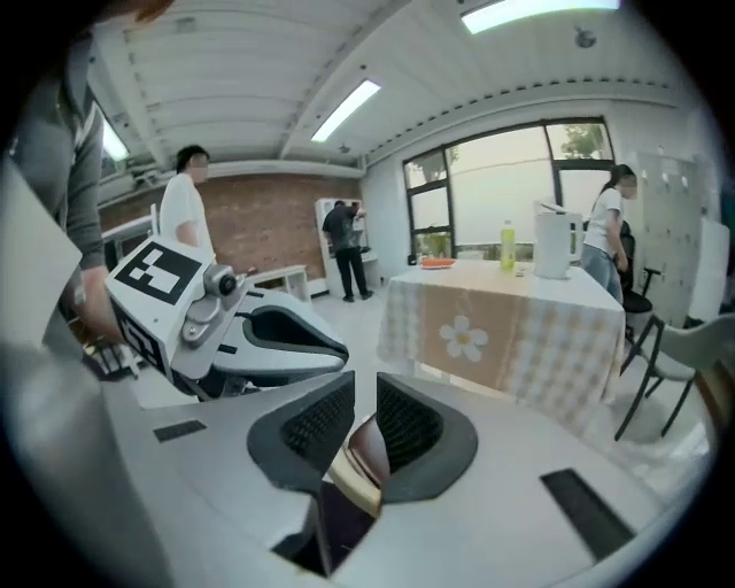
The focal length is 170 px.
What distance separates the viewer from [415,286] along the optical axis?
662mm

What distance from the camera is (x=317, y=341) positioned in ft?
0.48

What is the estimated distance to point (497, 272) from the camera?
0.63 metres

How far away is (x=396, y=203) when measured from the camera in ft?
10.75

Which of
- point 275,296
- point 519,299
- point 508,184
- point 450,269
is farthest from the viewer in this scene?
point 508,184

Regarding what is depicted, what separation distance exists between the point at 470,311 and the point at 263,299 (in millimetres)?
576

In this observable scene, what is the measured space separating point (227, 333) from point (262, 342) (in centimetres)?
2.8

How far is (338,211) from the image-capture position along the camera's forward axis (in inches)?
98.19

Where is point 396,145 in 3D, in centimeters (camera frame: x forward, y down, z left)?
(272.7, -279.2, -54.2)

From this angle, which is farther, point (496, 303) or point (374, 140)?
point (374, 140)

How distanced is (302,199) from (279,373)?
3739mm

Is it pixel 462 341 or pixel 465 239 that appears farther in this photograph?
pixel 465 239

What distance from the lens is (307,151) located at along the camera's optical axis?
2.65 m

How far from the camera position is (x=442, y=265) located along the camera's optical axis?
838 mm

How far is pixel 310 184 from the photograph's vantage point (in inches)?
122.86

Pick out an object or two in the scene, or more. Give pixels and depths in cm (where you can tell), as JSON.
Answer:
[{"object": "chair seat", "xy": [365, 454]}, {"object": "table", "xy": [505, 322], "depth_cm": 43.8}]

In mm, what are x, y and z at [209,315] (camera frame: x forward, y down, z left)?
(98, 18, 114)

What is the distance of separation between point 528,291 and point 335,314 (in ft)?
7.83
